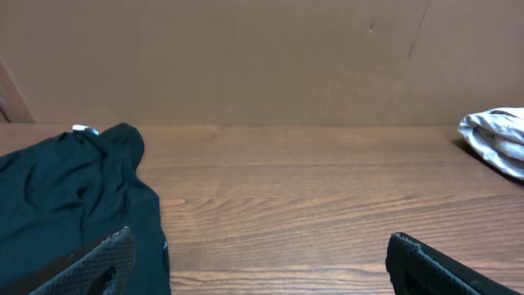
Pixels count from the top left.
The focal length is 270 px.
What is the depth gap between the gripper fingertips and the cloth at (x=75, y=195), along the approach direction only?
20 centimeters
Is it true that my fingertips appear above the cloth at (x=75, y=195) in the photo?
no
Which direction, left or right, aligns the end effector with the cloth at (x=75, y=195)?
left
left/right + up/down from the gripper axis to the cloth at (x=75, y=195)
left by 23 centimeters, then down by 13 centimeters
